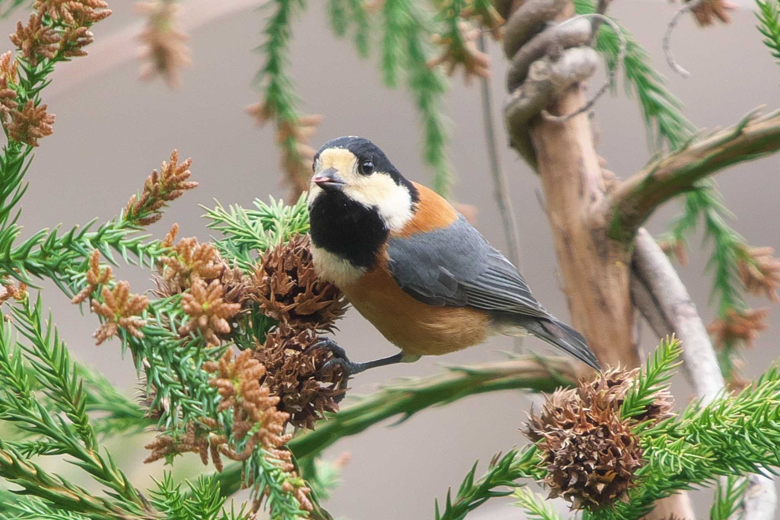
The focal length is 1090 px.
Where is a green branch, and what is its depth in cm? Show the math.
Pixel: (420, 400)
Edge pixels: (218, 476), (567, 360)
Size in pixels = sqrt((567 - 218)^2 + (476 - 360)^2) = 368 px
Actual size: about 14.0 cm
Distance from the camera = focal length * actual size / size in pixels = 1090 * 14.0 / 368 = 41.5 cm
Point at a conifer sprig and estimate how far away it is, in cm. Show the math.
Pixel: (652, 378)
Edge pixels: (625, 418), (678, 340)
Size in pixels = sqrt((678 - 625)^2 + (418 - 340)^2) = 94 px
Actual size: about 2.7 cm
Distance from the camera = focal length * actual size / size in pixels = 1090 * 2.7 / 94 = 31.3 cm
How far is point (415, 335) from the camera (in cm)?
46.4
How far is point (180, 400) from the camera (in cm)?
29.4
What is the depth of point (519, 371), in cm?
42.1
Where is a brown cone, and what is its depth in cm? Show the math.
Pixel: (593, 440)
Edge pixels: (563, 496), (627, 371)
Size in pixels = sqrt((627 - 563)^2 + (496 - 371)^2) = 140 px
Actual size: about 4.0 cm
Distance from the camera = focal length * actual size / size in pixels = 1090 * 4.0 / 140 = 31.1 cm
